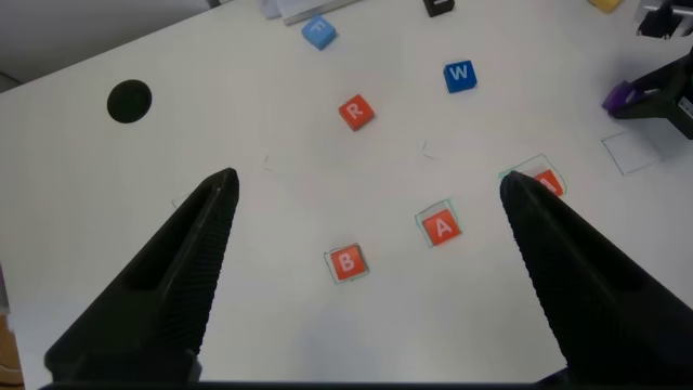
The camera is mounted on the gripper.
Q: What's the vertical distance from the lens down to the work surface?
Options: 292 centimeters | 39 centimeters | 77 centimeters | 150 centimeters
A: 39 centimeters
